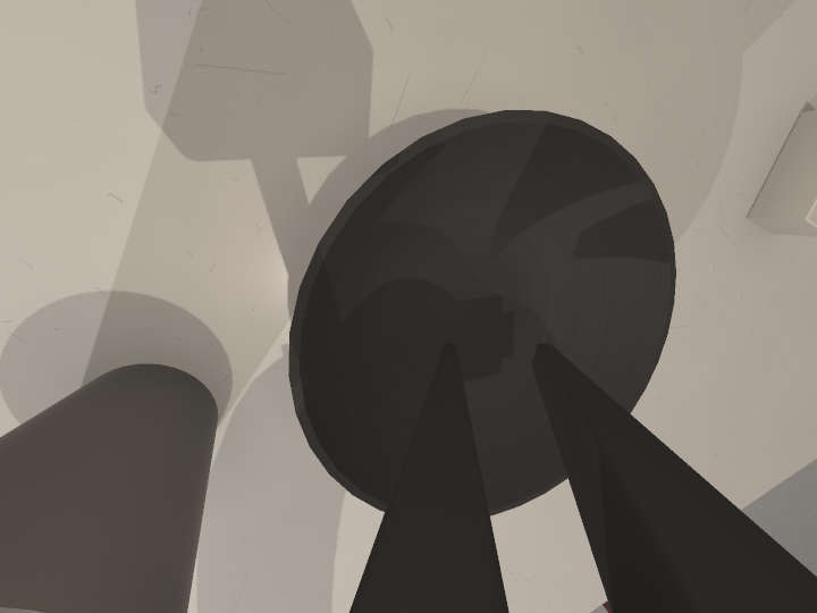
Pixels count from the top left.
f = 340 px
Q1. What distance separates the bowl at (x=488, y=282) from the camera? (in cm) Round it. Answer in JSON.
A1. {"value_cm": 15}

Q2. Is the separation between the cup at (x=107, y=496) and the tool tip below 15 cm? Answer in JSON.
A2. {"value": true}

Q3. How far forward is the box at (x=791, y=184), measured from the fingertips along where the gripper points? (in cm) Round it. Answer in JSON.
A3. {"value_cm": 9}

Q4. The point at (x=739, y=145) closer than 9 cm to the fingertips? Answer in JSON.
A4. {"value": false}

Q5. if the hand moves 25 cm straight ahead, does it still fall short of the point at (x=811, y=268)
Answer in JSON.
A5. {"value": false}

